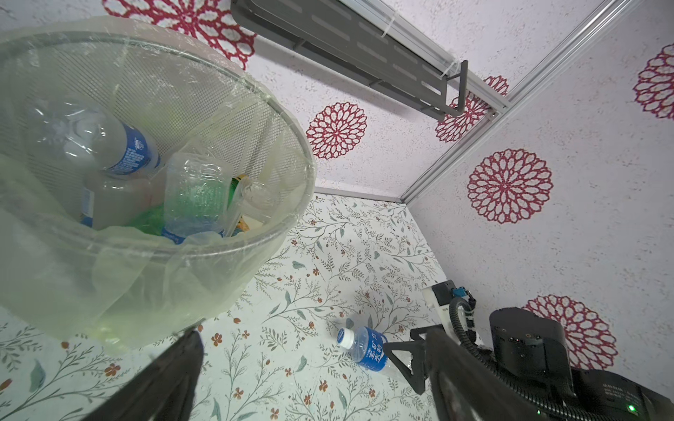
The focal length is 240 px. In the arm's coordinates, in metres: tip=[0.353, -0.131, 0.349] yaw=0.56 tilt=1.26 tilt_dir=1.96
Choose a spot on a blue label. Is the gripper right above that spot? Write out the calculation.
Blue label: at (364, 348)
Where the gripper would land: (206, 413)
Gap right in the picture ≈ 0.237 m
Gap up in the picture ≈ 0.088 m
Picture right, in the arm's axes = (cos(yaw), sin(yaw)) = (cos(0.56), sin(0.56)) = (0.847, 0.531)
Picture up, in the arm's axes = (-sin(yaw), cos(yaw)) = (-0.531, 0.847)
Move = gap right × picture right + gap up × picture up = 0.237 × (0.847, 0.531) + 0.088 × (-0.531, 0.847) = (0.154, 0.200) m
New position = tip + move = (0.353, -0.131) + (0.154, 0.200) = (0.507, 0.069) m
Distance to move = √(0.154² + 0.200²) = 0.252 m
Lined up (within 0.02 m)? 0.252 ≥ 0.02, so no
